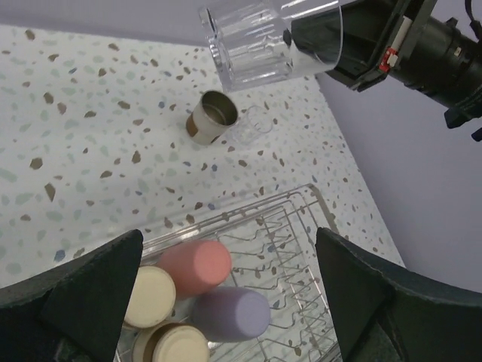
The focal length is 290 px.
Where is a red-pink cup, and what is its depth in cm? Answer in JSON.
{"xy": [198, 265], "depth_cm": 34.3}
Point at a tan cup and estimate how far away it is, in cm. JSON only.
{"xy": [205, 124], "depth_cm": 51.1}
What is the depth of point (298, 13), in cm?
18.5
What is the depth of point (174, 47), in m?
0.633
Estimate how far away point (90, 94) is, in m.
0.490
